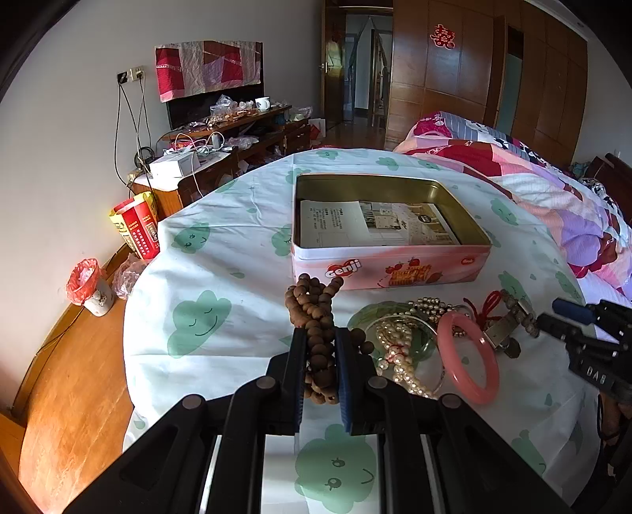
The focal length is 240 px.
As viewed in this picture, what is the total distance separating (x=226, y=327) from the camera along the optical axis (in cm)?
17.4

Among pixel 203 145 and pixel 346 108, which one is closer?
pixel 203 145

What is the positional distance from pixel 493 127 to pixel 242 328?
3020 mm

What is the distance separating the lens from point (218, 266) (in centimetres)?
21.9

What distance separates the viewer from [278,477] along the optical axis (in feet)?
0.31

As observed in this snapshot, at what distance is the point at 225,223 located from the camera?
0.906 feet

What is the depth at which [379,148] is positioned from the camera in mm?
2597

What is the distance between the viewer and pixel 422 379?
0.509 ft

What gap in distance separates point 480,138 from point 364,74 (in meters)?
4.13

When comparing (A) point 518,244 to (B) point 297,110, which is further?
(B) point 297,110

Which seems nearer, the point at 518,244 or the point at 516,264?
the point at 516,264

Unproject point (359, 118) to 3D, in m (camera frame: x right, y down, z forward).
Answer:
(0.765, -2.857, 3.840)

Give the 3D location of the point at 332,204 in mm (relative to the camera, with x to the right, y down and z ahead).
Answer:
(19, -91, 318)

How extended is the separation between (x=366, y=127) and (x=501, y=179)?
354.6 cm

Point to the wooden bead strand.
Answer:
[316, 316]

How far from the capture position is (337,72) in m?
2.64

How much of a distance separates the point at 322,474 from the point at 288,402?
7.4 centimetres

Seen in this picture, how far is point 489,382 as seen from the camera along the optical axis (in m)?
0.14
